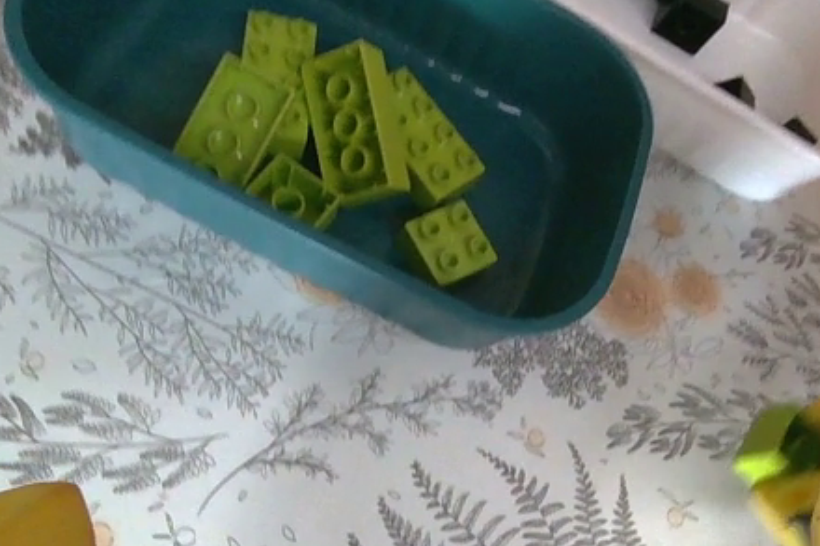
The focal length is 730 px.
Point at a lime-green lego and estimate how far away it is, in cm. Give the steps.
Position in the image: (345, 79)
Opposite edges: (340, 48), (370, 200)
Apparent size = √((370 - 340)² + (200 - 48)²) = 155 px
Actual size ≈ 6.7 cm
Depth = focal length · actual size / apparent size = 730 · 6.7 / 155 = 31.6 cm
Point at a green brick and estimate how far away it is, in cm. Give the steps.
Position in the image: (444, 245)
Opposite edges: (412, 262), (480, 228)
Apparent size = √((480 - 412)² + (262 - 228)²) = 76 px
Actual size ≈ 3.4 cm
Depth = focal length · actual size / apparent size = 730 · 3.4 / 76 = 32.7 cm
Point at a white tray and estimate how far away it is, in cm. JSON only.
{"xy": [809, 36], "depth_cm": 45.8}
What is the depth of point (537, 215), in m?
0.358
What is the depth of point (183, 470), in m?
0.265
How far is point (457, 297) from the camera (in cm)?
32.6
